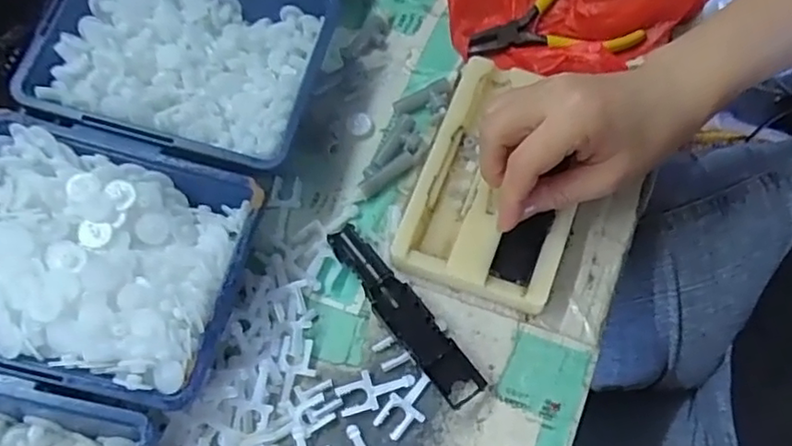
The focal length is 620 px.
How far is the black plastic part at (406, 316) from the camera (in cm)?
34.0
